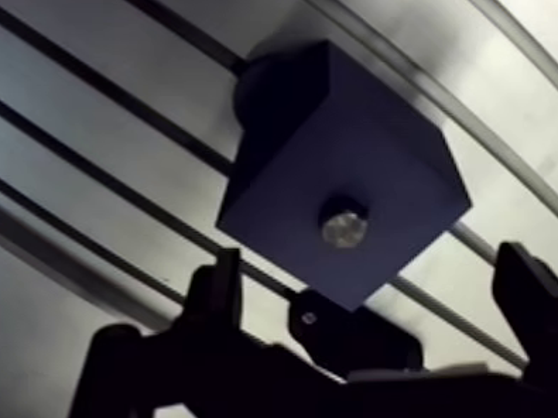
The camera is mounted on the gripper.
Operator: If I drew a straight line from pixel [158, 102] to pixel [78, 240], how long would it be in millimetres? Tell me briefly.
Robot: Estimated: 115 mm.
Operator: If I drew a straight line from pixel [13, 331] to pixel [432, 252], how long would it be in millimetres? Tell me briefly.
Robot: Estimated: 299 mm.
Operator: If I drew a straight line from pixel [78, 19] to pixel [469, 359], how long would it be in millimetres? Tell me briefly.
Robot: Estimated: 327 mm.
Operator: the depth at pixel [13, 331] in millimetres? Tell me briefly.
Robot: Depth: 361 mm.
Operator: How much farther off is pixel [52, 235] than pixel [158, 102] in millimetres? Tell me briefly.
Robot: Pixel [52, 235] sits 56 mm further back.
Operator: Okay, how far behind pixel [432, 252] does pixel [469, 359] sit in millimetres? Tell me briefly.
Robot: 50 mm behind.
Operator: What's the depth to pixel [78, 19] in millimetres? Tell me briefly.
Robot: Roughly 245 mm.
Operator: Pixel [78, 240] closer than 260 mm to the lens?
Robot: no
